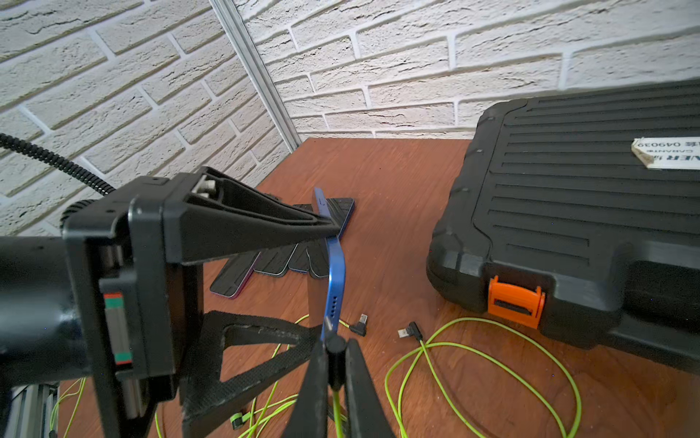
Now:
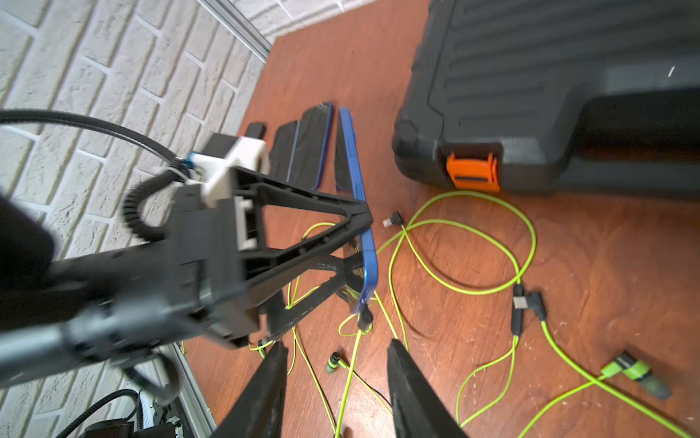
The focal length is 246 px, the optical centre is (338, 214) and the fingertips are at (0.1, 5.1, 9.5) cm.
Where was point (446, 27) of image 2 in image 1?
[486, 170]
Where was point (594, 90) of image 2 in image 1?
[638, 255]
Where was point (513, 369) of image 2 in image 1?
out of view
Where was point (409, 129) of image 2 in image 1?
[453, 240]
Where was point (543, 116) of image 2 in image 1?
[595, 264]
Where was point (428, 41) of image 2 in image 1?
[468, 176]
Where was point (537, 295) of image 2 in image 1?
out of view
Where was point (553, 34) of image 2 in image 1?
[589, 200]
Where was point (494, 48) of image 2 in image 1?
[534, 197]
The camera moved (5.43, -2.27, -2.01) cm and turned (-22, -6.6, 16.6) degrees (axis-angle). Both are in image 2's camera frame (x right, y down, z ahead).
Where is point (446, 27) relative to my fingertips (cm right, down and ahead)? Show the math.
Same point in image 1: (486, 170)
Lens distortion: small
With the camera's turn undone = (486, 170) rotated by (22, 6.6, -16.6) degrees = (525, -12)
Disparity in x = 525 − 446 = 79 px
Pixels from centre = 525 − 338 = 187 px
Depth = (focal length × move right − pixels from centre × move ahead) ÷ disparity = (246 × 5.43 − 187 × (-2.01)) ÷ 79 = (1335.78 − (-375.87)) ÷ 79 = 1711.65 ÷ 79 = 21.7 cm
Right of the camera ≈ 9.7 cm
Down from the camera ≈ -15.4 cm
From the fingertips = (right, down, depth) − fingertips = (9.7, -15.4, 21.7) − (0.1, 5.1, 9.5) = (9.6, -20.5, 12.2) cm
Between the fingers? no
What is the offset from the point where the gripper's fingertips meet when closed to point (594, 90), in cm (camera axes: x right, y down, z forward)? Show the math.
Same point in image 1: (638, 255)
Lens distortion: small
With the camera's turn undone = (638, 255) rotated by (22, 6.6, -16.6) degrees = (738, 40)
Disparity in x = 738 − 594 = 144 px
Pixels from centre = 738 − 338 = 400 px
Depth = (focal length × move right − pixels from centre × move ahead) ÷ disparity = (246 × 5.43 − 400 × (-2.01)) ÷ 144 = (1335.78 − (-804)) ÷ 144 = 2139.78 ÷ 144 = 14.9 cm
Right of the camera ≈ 15.6 cm
Down from the camera ≈ -7.0 cm
From the fingertips = (right, down, depth) − fingertips = (15.6, -7.0, 14.9) − (0.1, 5.1, 9.5) = (15.5, -12.1, 5.4) cm
Between the fingers? no
